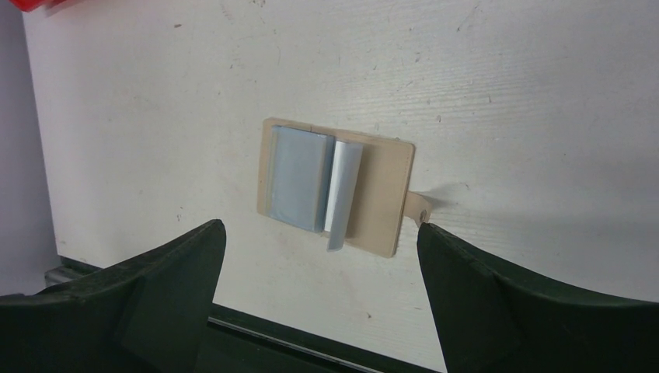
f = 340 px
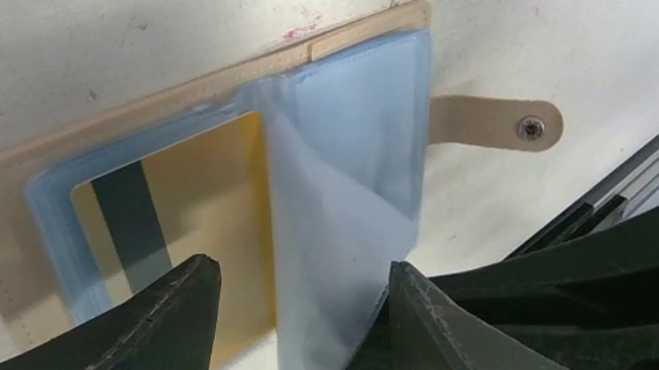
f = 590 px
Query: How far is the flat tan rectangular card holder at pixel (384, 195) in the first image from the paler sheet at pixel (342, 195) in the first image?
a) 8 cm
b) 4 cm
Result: b)
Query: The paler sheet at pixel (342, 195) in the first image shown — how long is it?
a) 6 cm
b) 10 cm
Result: b)
